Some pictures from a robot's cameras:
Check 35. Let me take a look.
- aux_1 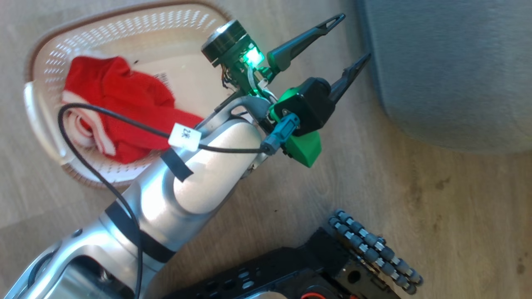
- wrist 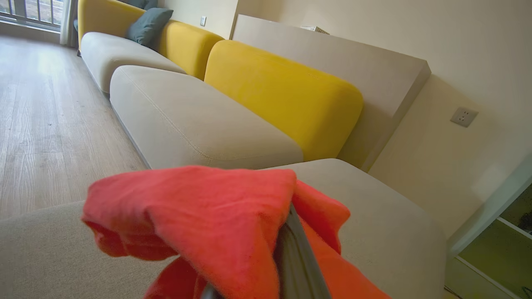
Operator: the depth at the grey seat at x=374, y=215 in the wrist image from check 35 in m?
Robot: 0.54 m.
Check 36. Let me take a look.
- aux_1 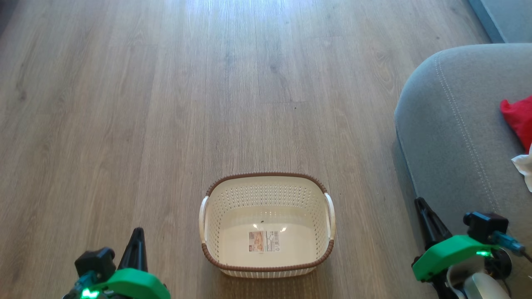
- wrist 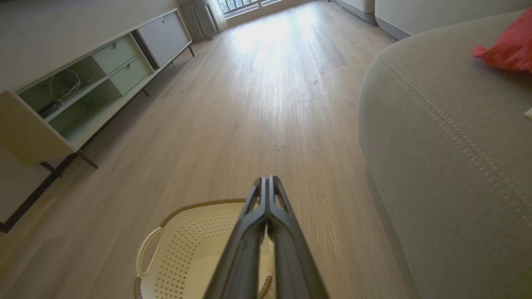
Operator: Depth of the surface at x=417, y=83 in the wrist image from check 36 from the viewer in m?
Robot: 0.30 m.
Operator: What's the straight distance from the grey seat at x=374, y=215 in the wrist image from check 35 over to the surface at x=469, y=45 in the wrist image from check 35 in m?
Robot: 1.13 m.
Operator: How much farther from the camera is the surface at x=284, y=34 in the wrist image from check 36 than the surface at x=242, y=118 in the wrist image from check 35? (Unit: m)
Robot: 1.12 m.
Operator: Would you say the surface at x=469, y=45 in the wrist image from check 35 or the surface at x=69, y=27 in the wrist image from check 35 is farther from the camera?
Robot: The surface at x=69, y=27 in the wrist image from check 35.
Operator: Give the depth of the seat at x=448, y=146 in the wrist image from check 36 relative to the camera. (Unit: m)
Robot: 0.22 m.
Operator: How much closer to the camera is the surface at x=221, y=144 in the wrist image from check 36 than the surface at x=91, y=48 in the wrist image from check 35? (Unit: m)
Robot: 0.55 m.
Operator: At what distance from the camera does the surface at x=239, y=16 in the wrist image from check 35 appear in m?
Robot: 1.68 m.
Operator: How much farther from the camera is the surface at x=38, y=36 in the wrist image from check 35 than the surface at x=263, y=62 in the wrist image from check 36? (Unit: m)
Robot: 0.59 m.
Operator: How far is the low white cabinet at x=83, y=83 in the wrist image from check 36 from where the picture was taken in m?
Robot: 1.29 m.
